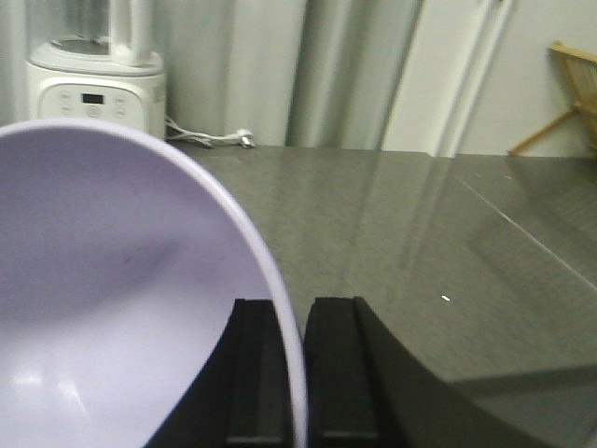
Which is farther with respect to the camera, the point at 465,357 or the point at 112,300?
the point at 465,357

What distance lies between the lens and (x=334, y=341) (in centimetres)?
10.0

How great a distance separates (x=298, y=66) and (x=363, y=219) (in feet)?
1.20

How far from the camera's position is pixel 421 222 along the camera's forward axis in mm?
797

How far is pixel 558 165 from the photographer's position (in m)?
1.18

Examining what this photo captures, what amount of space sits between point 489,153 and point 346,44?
48.9 cm

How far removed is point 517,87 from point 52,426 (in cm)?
116.5

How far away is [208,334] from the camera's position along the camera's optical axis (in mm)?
157

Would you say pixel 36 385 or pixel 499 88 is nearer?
pixel 36 385

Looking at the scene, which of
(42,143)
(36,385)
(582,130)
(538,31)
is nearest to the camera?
(42,143)

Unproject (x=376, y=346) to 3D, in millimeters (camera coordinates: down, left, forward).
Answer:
(28, -16, 94)

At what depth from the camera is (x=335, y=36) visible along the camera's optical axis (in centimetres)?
92.3

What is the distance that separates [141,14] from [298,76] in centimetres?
35.8

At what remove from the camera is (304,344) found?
9.8 cm

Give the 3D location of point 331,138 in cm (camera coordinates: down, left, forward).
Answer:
(-15.9, -7.6, 105.4)

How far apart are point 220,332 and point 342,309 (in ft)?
0.20

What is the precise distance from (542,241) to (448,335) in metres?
0.36

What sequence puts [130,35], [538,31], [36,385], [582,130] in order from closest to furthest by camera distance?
1. [36,385]
2. [130,35]
3. [538,31]
4. [582,130]

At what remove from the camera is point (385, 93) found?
1.03 m

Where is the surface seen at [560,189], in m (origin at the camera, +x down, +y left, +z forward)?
(-0.043, -0.580, 1.037)

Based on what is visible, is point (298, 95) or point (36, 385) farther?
point (298, 95)

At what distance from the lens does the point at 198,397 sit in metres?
0.08

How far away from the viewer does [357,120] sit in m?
1.05
